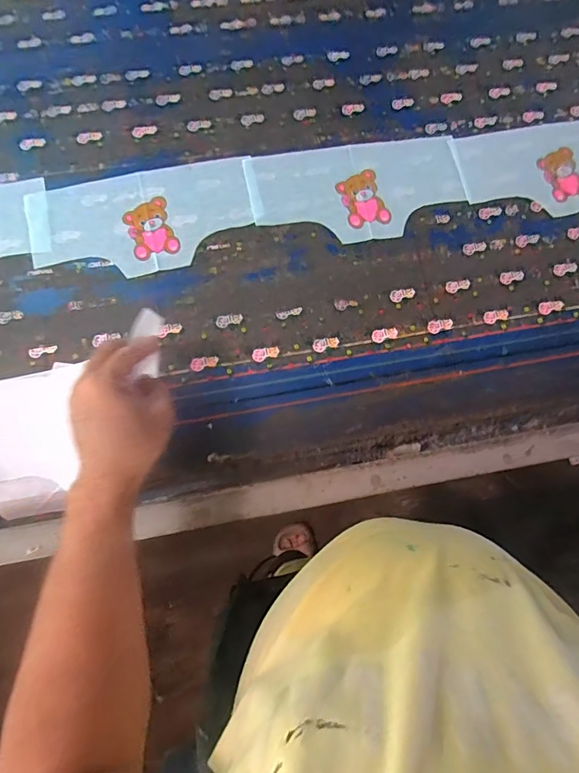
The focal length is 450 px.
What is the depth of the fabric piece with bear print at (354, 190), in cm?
62.0
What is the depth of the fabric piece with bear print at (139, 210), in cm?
59.5
